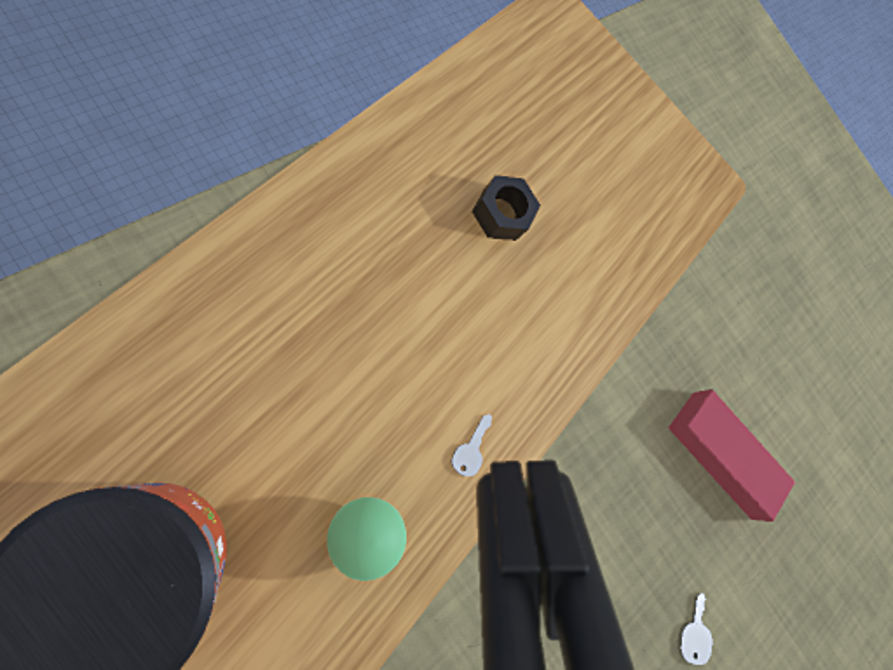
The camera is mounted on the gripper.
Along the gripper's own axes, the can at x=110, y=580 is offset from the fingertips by 131mm to the left, 73mm down and 55mm forward.
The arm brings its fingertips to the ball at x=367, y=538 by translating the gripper 60mm to the left, 121mm down and 141mm forward.
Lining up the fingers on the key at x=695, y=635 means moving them 146mm to the right and 243mm down.
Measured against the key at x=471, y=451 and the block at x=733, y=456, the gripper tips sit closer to the key.
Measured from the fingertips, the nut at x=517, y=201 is 318mm away.
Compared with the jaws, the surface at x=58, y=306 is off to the left.
